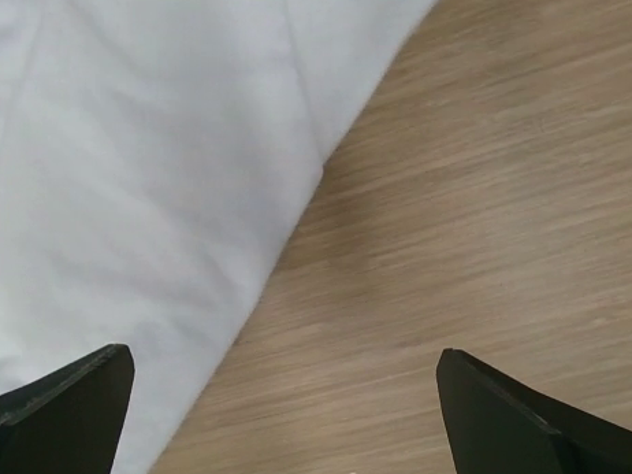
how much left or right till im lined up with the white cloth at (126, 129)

Left by 0.071 m

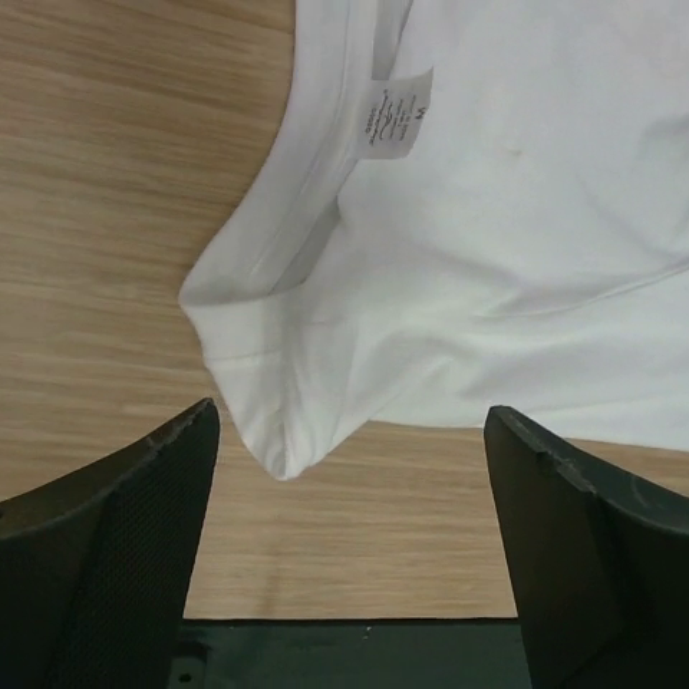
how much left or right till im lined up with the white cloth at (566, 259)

Right by 0.091 m

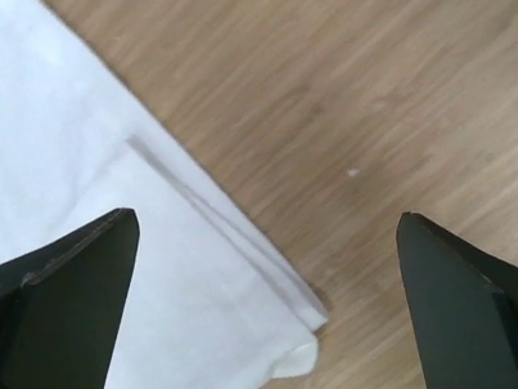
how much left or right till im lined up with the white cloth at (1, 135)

Left by 0.162 m

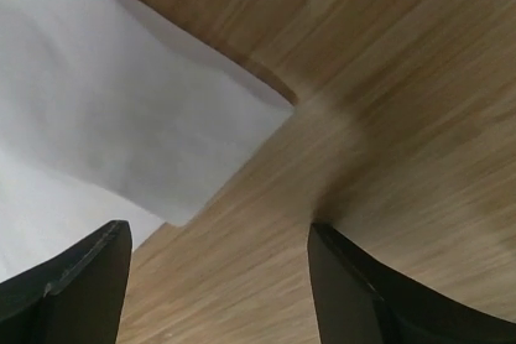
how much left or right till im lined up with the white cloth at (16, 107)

Left by 0.064 m

